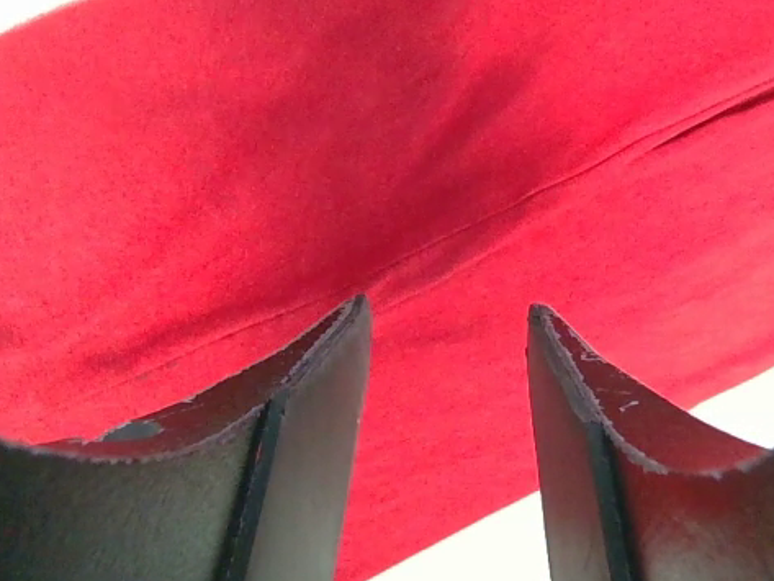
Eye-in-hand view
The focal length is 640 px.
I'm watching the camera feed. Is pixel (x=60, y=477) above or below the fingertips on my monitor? Below.
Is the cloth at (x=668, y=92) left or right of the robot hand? Right.
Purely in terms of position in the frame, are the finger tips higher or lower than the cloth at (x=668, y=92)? Lower.
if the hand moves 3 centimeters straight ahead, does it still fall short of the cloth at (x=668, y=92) Yes.
